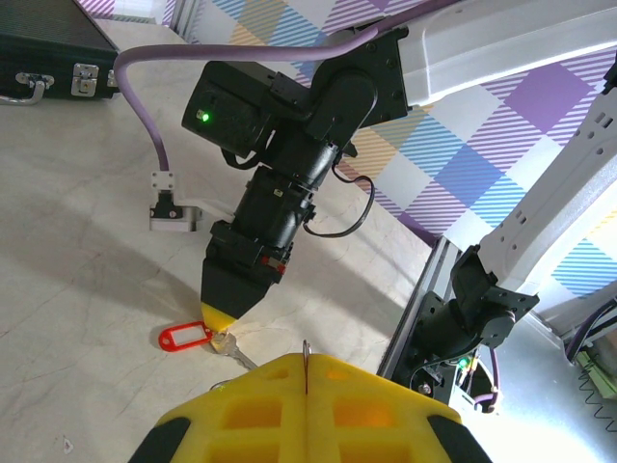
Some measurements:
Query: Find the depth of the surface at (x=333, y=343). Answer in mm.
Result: 417 mm
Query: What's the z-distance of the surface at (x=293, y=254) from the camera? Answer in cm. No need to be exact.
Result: 49 cm
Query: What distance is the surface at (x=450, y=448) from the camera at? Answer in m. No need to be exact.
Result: 0.06 m
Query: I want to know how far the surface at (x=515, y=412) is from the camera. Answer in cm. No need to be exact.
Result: 49 cm
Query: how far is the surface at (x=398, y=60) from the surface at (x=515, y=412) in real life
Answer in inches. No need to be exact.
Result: 19 in
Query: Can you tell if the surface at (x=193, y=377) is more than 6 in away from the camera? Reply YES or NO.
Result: YES
